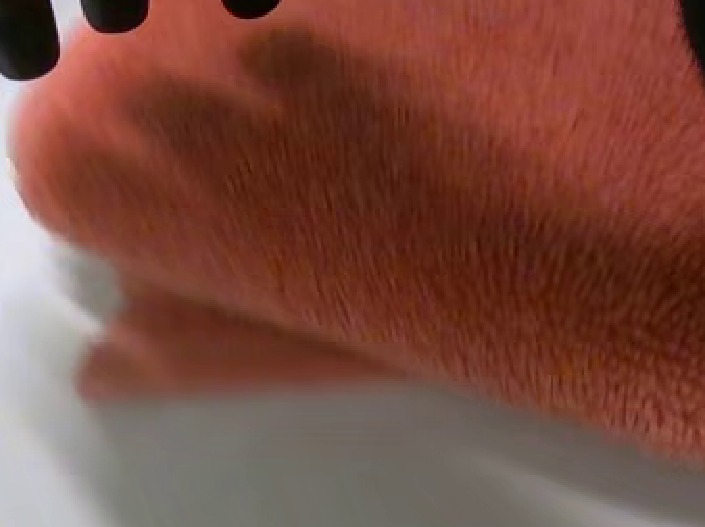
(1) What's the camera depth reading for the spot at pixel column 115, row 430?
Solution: 19.1 centimeters
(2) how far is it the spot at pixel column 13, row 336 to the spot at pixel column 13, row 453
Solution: 5.0 centimeters
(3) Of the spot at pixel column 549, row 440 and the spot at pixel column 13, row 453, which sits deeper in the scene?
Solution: The spot at pixel column 13, row 453
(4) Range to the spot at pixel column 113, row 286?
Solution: 23.7 centimeters
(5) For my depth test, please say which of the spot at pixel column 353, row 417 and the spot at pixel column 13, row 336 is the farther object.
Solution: The spot at pixel column 13, row 336
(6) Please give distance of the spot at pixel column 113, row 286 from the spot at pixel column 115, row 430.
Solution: 5.8 centimeters
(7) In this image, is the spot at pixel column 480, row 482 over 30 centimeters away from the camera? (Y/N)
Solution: N
